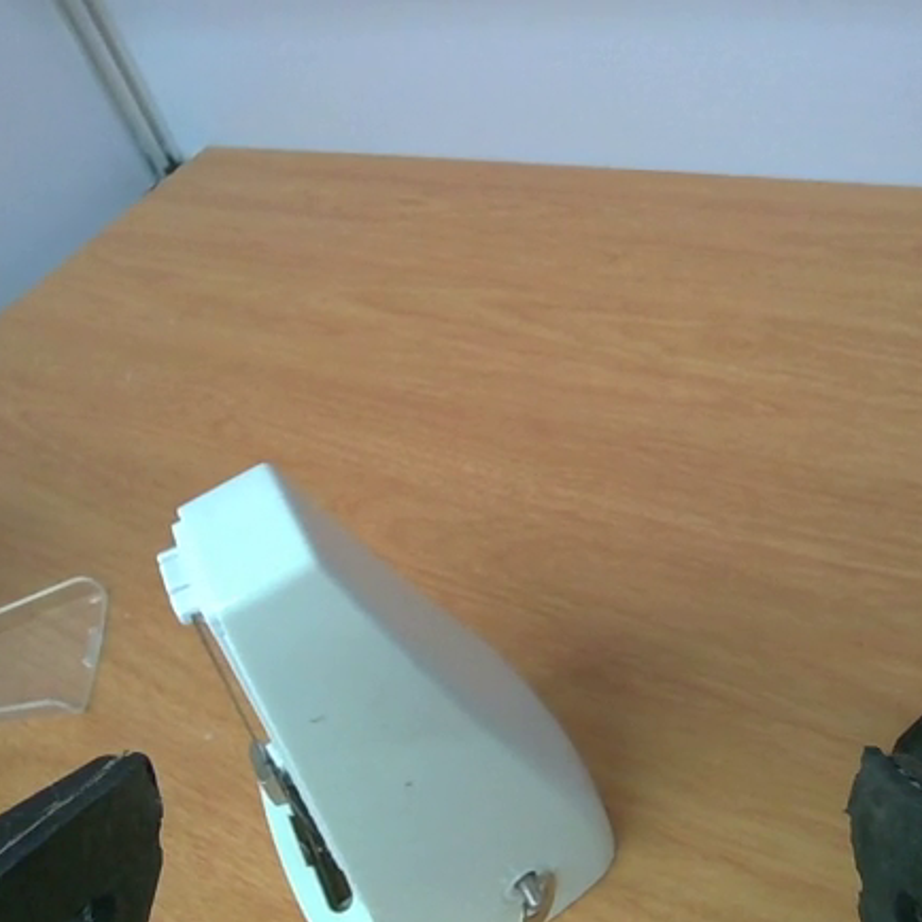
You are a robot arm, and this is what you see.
offset from gripper axis to the white metronome located at 434,808: 0.019 meters left, then 0.106 meters down.
the white metronome located at 434,808 camera range: 0.232 meters.
